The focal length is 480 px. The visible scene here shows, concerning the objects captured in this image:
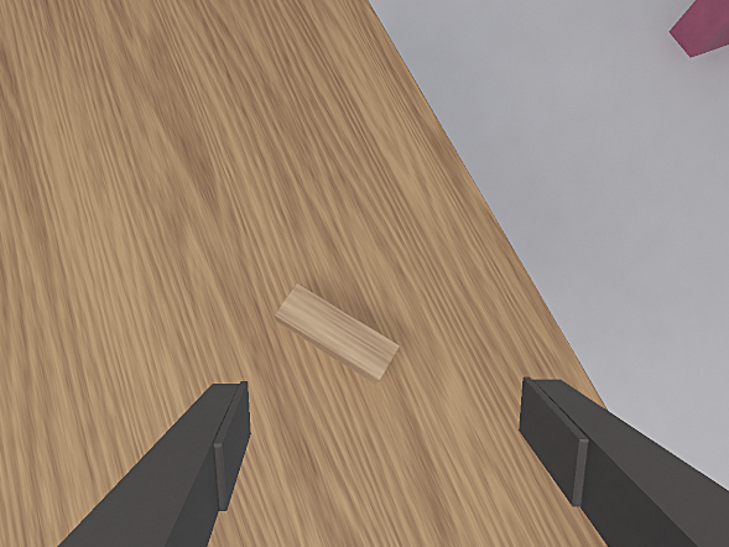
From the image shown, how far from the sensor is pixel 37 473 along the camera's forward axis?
14.75 inches

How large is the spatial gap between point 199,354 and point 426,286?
221mm

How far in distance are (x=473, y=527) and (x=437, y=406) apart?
99 millimetres

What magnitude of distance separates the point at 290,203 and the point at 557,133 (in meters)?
1.365

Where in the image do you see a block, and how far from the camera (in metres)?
(337, 333), 0.416 metres

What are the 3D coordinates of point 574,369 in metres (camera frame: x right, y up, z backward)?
(0.193, -0.089, -0.455)

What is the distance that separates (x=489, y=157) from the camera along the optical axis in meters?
1.537

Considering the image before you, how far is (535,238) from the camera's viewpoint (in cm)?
145.3

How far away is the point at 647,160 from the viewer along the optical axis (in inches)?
62.68

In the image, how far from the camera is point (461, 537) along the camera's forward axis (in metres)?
0.395

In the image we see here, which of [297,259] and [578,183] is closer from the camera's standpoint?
[297,259]

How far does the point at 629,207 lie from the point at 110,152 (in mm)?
1493

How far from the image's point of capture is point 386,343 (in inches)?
16.43

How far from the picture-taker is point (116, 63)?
52.3 centimetres

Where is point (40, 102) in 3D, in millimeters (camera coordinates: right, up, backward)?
(-351, 185, -496)

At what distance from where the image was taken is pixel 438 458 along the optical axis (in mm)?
414
